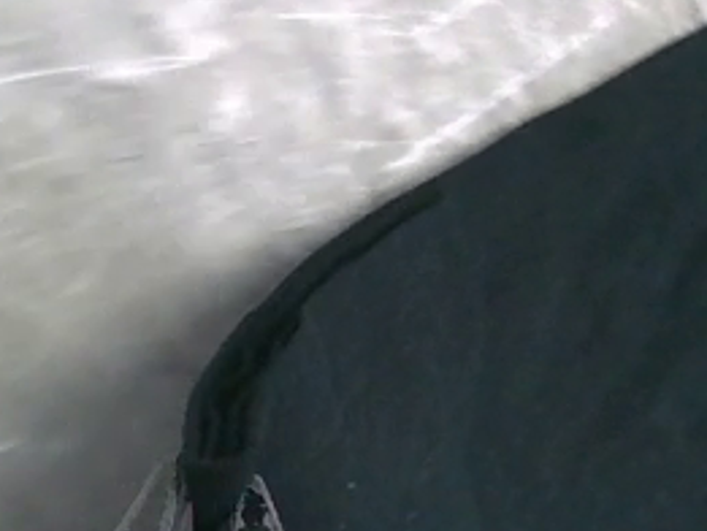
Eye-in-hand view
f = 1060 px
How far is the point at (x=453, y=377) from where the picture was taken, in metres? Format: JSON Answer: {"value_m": 0.251}
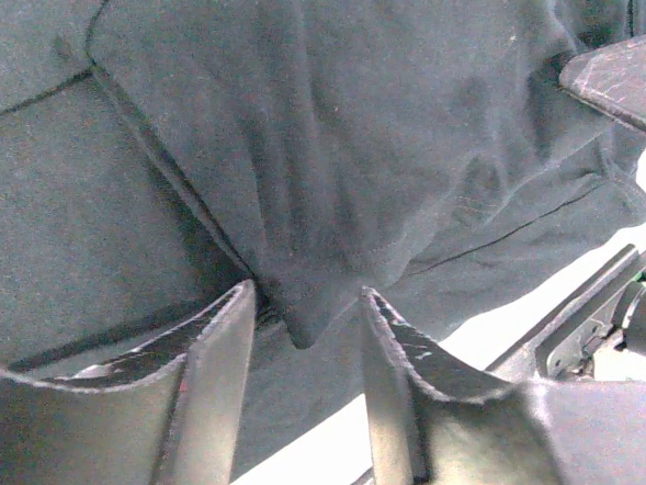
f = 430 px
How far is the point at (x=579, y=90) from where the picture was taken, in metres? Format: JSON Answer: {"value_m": 0.175}
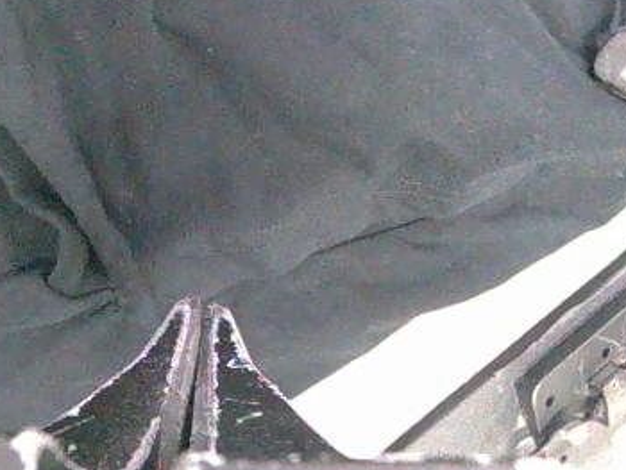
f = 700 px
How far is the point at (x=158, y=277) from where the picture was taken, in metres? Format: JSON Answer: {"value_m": 0.218}
